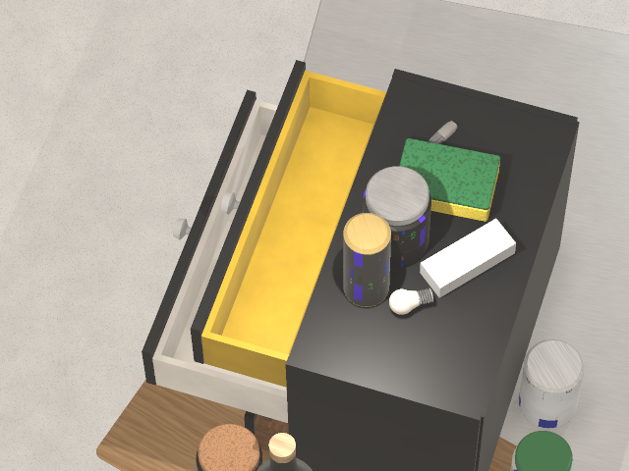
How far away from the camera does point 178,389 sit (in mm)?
3049

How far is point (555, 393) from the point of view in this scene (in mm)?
3055

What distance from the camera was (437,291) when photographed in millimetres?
2881

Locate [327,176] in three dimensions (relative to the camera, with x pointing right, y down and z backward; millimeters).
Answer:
(16, -73, -3081)

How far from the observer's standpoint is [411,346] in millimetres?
2857

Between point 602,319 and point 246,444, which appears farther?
point 602,319

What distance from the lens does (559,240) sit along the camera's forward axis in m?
3.236

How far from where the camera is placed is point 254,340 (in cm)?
297.2

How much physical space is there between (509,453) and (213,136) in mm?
1224

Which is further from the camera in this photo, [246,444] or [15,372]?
[15,372]

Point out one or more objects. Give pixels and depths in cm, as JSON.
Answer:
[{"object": "jar", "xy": [401, 211], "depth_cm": 281.7}, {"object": "plug", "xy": [443, 132], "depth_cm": 298.2}]

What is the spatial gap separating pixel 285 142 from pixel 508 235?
0.315m

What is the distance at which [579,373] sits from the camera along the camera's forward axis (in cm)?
306.2

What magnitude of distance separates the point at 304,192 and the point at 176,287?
0.646ft

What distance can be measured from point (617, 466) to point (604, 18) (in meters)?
1.362

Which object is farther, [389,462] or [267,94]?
[267,94]

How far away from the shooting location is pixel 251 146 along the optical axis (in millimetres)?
3185

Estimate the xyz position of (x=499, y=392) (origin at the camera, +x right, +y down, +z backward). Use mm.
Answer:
(217, 184, -2941)
